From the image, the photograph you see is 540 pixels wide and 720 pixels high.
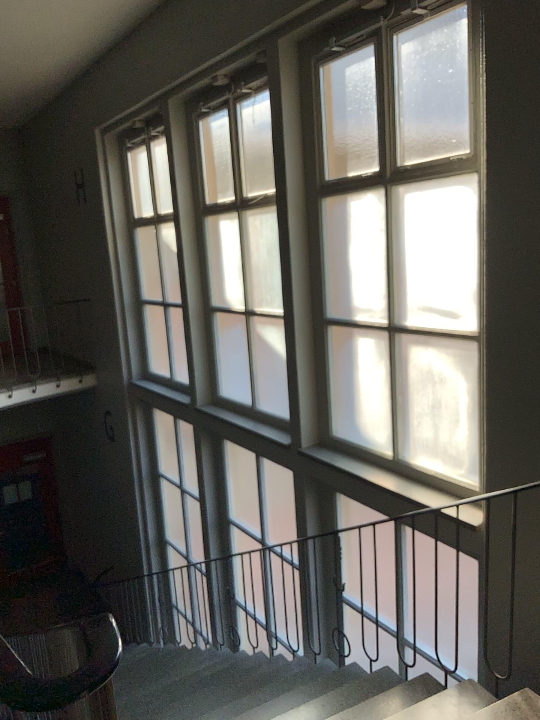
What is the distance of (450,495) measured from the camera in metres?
3.32

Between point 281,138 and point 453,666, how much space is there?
11.1 feet

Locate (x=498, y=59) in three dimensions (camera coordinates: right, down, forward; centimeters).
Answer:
(94, -124, 251)

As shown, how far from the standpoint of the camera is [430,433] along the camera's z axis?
3459 millimetres

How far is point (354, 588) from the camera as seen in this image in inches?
169

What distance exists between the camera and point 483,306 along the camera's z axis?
270 cm

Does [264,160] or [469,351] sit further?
[264,160]

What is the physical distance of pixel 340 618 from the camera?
4.45 m

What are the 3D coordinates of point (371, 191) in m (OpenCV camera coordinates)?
(0.60, -1.00, 3.62)

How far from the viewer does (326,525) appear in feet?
14.5

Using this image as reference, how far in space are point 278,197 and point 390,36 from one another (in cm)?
118

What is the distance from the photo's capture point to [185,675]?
4426 millimetres

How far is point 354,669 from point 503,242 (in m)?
2.72

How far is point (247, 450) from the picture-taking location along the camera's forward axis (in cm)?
486

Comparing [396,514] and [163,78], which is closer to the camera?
[396,514]

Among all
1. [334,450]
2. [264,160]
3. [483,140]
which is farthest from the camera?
[264,160]

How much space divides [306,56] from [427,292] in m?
1.71

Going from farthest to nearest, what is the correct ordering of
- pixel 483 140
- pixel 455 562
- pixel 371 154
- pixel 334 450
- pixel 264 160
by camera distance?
pixel 264 160 → pixel 334 450 → pixel 371 154 → pixel 455 562 → pixel 483 140

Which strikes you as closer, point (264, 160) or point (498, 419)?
point (498, 419)

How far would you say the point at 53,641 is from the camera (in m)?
2.96

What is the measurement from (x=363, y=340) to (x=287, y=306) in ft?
1.91

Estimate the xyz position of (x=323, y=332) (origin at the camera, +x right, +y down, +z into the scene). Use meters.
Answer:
(0.36, -0.18, 4.15)

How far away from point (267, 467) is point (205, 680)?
1.55 m
